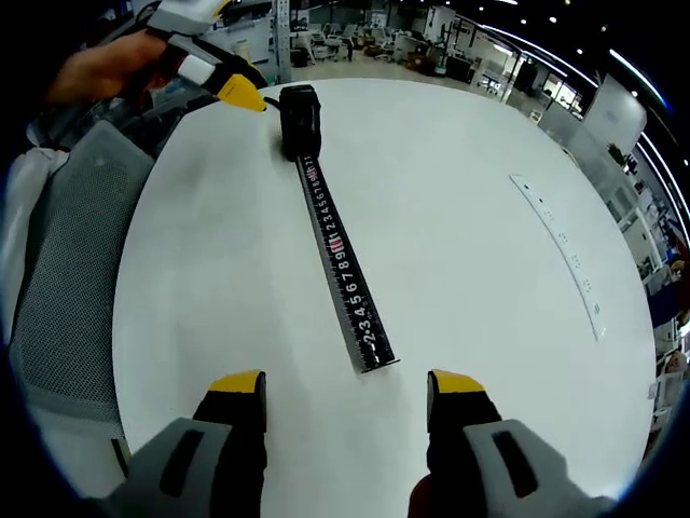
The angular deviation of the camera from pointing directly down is 30 degrees.
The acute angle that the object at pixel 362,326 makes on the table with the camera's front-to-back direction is 20 degrees.
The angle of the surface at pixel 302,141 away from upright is 15 degrees.
